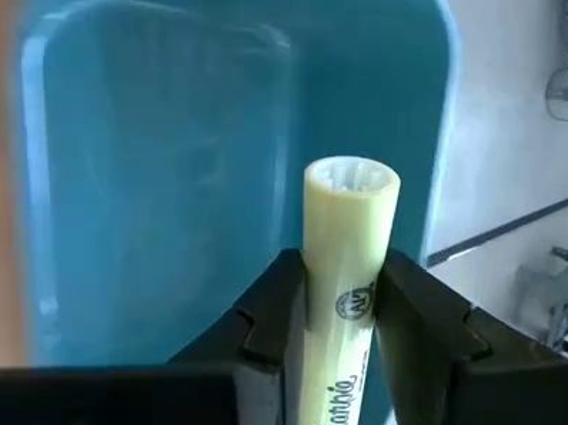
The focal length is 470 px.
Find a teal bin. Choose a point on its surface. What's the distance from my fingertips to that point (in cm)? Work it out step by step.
Where the fingertips would meet: pixel (341, 266), depth ≈ 10.9 cm
Teal bin: pixel (214, 70), depth ≈ 19.2 cm
Forward = object depth − fingertip depth = 19.2 − 10.9 = 8.3 cm
Right of the fingertips ≈ -4.5 cm
Down from the fingertips ≈ -6.7 cm
Total distance = √(forward² + right² + down²) = √(8.3² + (-4.5)² + (-6.7)²) = 11.6 cm
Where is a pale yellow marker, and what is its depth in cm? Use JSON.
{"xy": [351, 184], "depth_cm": 9.6}
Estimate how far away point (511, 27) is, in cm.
205.4
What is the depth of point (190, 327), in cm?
21.7
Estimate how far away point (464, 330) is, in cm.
6.7
